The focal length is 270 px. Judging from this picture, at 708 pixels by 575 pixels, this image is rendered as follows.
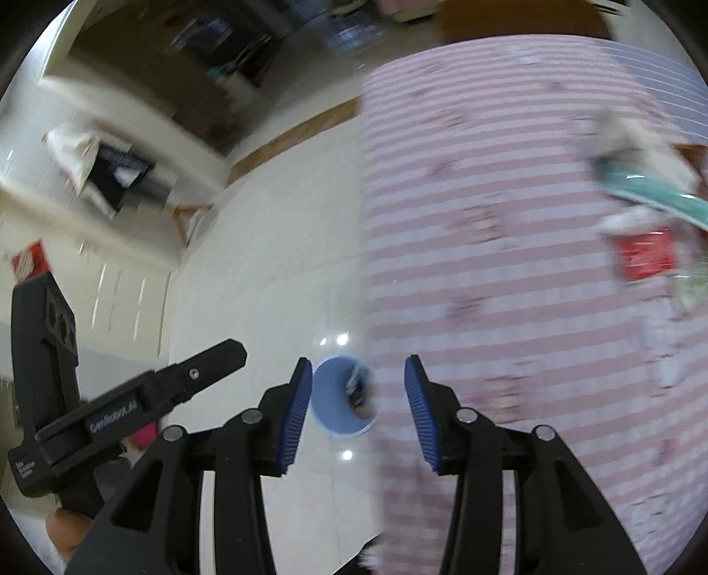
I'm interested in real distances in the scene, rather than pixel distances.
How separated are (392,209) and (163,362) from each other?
223.4cm

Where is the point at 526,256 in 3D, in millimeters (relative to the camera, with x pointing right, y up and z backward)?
(136, 32, -187)

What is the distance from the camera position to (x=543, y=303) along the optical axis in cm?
17.3

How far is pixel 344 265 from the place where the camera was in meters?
1.16

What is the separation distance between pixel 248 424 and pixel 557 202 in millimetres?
265

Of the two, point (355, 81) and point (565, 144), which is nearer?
point (565, 144)

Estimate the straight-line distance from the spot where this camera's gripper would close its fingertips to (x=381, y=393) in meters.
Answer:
0.10

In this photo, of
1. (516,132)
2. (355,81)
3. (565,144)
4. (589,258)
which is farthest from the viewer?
(355,81)

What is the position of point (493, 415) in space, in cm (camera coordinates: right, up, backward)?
(10.0, -8.8, -16.9)

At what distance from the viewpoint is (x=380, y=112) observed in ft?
1.01

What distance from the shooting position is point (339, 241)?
3.975 ft

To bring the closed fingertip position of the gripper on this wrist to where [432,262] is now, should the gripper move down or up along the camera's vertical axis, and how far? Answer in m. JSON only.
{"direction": "up", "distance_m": 0.065}

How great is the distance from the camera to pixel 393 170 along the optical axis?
27.0 centimetres

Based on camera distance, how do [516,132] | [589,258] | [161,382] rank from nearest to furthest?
[161,382]
[589,258]
[516,132]

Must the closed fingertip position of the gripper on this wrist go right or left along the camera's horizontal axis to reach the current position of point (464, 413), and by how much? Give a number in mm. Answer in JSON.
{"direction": "right", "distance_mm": 33}

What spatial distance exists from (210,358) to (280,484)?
4.100 ft

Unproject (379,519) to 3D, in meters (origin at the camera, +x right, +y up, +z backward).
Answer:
(0.019, -0.195, -0.178)

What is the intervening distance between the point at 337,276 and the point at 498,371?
1016 mm

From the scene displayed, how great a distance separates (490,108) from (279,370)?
1209 millimetres

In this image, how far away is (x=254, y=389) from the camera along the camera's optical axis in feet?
4.01

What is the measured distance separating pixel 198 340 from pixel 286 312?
32.50 inches

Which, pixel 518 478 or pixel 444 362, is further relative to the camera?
pixel 444 362

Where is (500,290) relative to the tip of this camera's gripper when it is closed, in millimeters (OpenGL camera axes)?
(110, 41, -63)

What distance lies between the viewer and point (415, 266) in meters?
0.23

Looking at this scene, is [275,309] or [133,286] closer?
[275,309]

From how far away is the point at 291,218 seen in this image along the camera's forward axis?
4.645ft

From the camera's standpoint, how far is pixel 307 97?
6.054 ft
